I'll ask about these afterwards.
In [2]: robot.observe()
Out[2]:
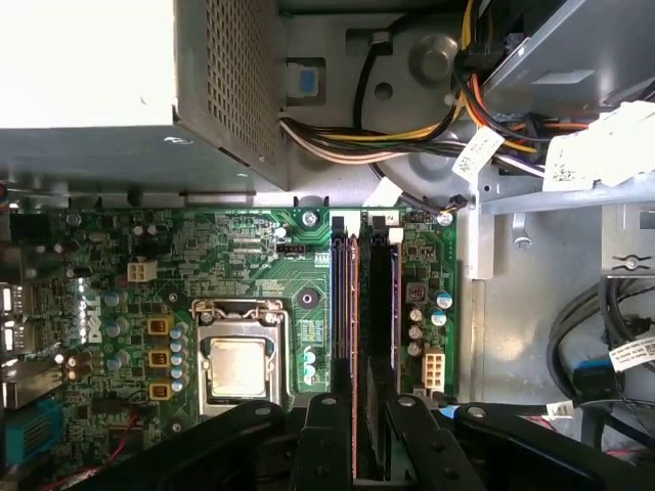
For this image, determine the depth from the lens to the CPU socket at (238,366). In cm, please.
~22.0cm
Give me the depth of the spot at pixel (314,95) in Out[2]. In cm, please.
~22.4cm
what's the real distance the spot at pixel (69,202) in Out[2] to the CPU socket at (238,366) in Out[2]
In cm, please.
~13.4cm
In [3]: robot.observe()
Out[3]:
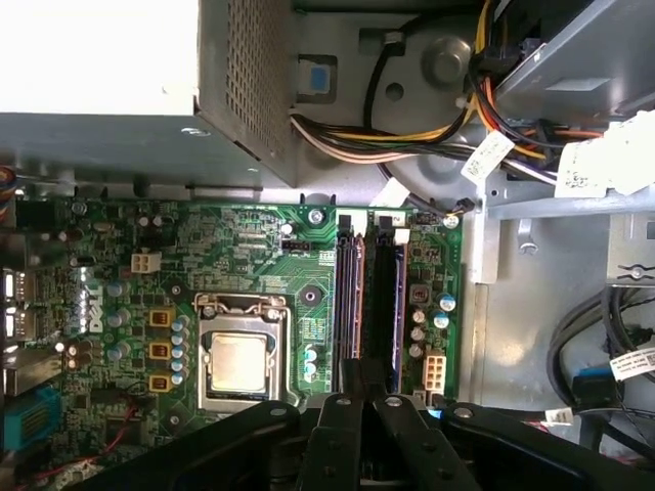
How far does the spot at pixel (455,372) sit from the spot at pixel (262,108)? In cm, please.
~17.5cm
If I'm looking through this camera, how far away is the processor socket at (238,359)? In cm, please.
~22.0cm
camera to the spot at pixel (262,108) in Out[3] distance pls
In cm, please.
~13.6cm
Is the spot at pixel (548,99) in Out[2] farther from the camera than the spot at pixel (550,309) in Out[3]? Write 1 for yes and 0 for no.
0
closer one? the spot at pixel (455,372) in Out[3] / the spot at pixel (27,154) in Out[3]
The spot at pixel (27,154) in Out[3]
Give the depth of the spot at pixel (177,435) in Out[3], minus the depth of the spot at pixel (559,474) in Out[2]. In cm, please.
14.7cm
